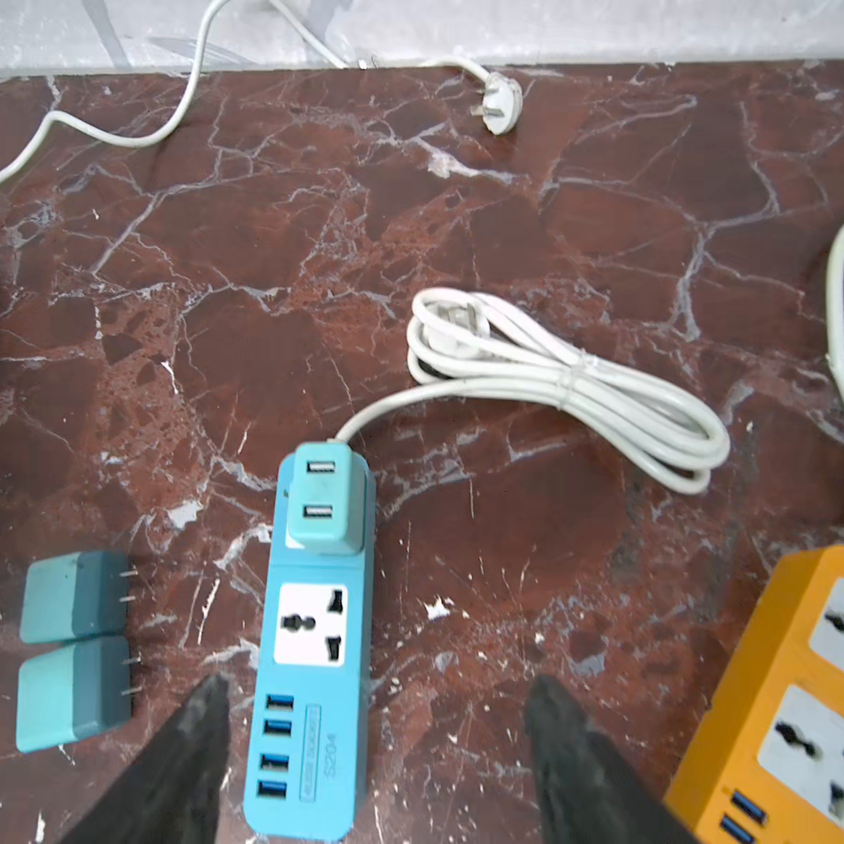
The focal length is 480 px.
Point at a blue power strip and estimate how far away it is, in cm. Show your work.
Pixel: (311, 695)
Edge pixels: (262, 635), (368, 645)
Apparent span = √((368 − 262)² + (645 − 635)²) = 106 px
True span ≈ 5.2 cm
Depth = focal length × true span ÷ apparent span = 480 × 5.2 ÷ 106 = 23.5 cm
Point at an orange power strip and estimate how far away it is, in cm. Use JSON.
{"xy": [794, 760], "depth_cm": 18.7}
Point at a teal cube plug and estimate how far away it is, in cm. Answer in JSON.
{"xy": [77, 584], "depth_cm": 25.4}
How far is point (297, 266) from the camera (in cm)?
34.3
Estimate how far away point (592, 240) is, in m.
0.318
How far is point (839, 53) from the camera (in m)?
0.361
